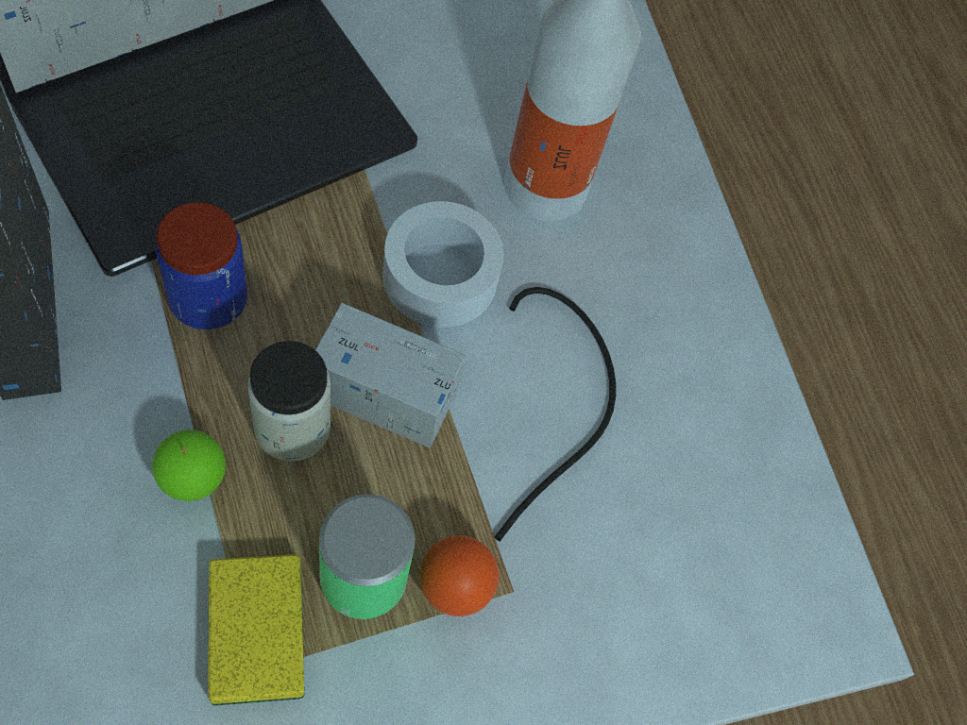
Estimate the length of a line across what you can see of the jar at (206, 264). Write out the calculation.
True span ≈ 7.0 cm
Edge pixels: (160, 271), (242, 260)
Span in pixels = sqrt((242 - 160)^2 + (271 - 260)^2) = 83 px
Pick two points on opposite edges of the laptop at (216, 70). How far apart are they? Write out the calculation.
True span ≈ 34.3 cm
Edge pixels: (34, 148), (334, 20)
Span in pixels = sqrt((334 - 34)^2 + (148 - 20)^2) = 326 px
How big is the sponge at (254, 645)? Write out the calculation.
True span ≈ 11.6 cm
Edge pixels: (252, 557), (256, 701)
Span in pixels = sqrt((256 - 252)^2 + (701 - 557)^2) = 144 px
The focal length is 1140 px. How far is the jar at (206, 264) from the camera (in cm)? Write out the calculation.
Distance = focal length * true span / span in pixels = 1140 * 7.0 / 83 = 96.1 cm
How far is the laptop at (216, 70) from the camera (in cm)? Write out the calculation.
Distance = focal length * true span / span in pixels = 1140 * 34.3 / 326 = 119.9 cm
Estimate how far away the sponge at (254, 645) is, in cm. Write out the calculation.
Distance = focal length * true span / span in pixels = 1140 * 11.6 / 144 = 91.8 cm
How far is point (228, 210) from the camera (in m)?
1.113
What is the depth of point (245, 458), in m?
1.011
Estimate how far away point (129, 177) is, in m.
1.117
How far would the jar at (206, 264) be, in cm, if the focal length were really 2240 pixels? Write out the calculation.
Distance = focal length * true span / span in pixels = 2240 * 7.0 / 83 = 188.9 cm
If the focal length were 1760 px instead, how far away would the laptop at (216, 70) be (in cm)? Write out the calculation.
Distance = focal length * true span / span in pixels = 1760 * 34.3 / 326 = 185.2 cm
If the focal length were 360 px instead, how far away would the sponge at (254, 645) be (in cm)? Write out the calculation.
Distance = focal length * true span / span in pixels = 360 * 11.6 / 144 = 29.0 cm
